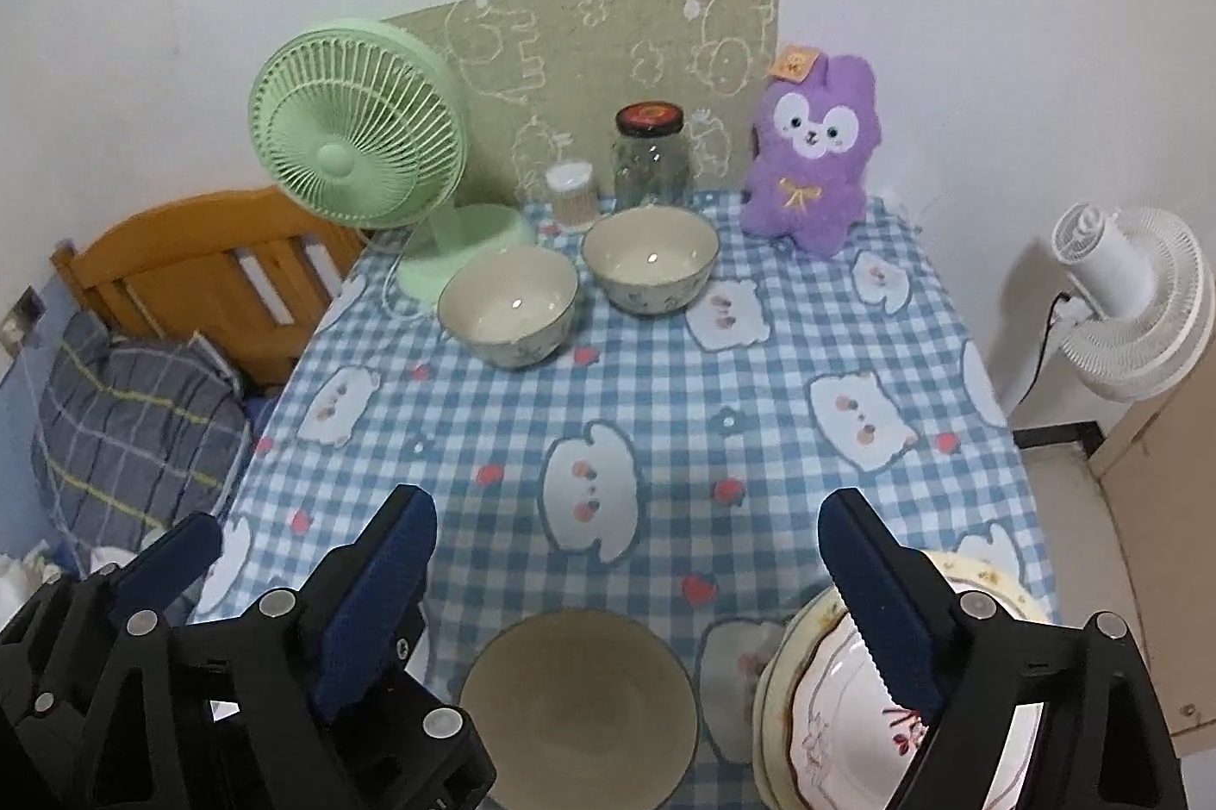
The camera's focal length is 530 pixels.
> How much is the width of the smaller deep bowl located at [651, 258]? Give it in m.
0.122 metres
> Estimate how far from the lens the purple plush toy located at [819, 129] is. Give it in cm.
49.1 centimetres
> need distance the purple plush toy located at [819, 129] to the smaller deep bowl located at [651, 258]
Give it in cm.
22.3 centimetres
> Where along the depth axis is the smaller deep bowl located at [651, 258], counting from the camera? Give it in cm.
52.8 centimetres
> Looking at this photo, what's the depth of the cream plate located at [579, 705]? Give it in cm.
24.8 centimetres
